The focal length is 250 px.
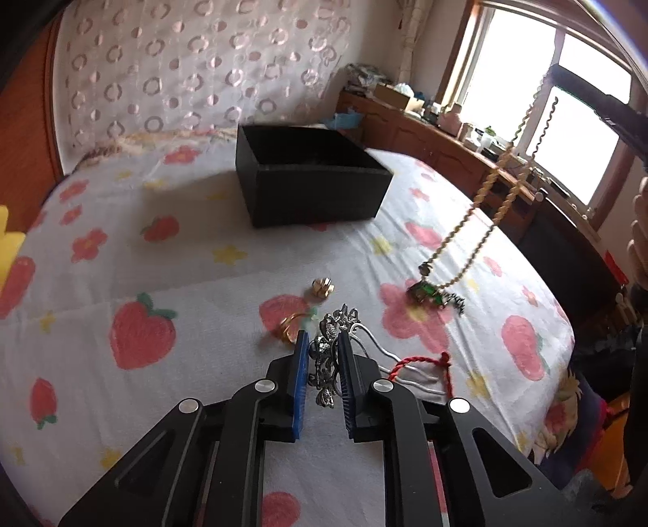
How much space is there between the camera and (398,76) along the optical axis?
1.511 meters

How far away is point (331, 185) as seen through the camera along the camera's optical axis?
195 mm

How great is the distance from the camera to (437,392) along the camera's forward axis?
137mm

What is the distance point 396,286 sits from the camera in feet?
0.632

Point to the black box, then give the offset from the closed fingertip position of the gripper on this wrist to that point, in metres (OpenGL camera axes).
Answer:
[312,178], offset (-0.009, 0.110, -0.052)

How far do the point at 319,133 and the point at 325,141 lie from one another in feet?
0.040

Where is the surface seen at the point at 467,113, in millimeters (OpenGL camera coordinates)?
(1028, 1161, -1276)

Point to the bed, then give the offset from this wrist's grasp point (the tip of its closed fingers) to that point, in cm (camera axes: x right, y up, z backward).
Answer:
(121,251), offset (-16.2, 5.4, -2.1)

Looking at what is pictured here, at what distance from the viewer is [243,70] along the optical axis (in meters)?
1.318

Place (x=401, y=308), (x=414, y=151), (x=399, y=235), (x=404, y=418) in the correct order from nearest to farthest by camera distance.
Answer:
(x=404, y=418)
(x=401, y=308)
(x=399, y=235)
(x=414, y=151)

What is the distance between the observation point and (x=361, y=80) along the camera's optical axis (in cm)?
158.9

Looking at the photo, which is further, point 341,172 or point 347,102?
point 347,102

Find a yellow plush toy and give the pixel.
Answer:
(5,235)

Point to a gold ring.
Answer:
[286, 325]

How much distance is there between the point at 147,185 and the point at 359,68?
7.270 ft

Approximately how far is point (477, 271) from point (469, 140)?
4.569ft

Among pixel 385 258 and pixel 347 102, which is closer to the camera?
pixel 385 258

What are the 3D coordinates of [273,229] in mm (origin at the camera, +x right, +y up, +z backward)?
(-42, 39, -205)

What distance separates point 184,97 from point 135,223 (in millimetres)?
1870

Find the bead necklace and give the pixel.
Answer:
(459, 226)

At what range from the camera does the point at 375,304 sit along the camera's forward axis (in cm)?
17.5

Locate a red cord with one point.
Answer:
[421,363]

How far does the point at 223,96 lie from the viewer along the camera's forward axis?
1415 millimetres
